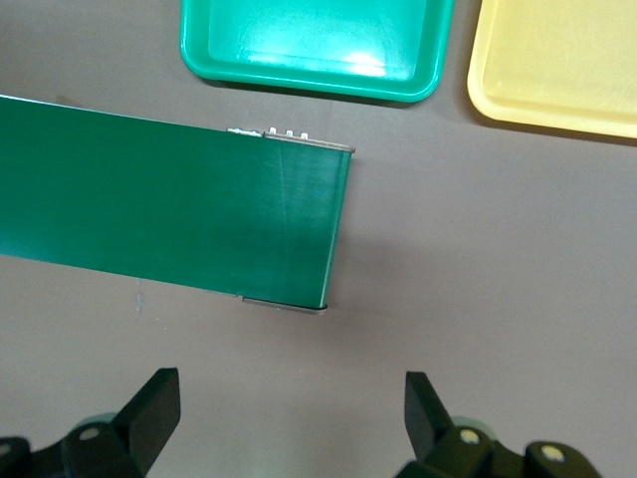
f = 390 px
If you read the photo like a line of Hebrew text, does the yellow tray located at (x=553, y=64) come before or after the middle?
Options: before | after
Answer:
before
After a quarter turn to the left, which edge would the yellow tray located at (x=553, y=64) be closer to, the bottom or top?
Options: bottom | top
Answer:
top
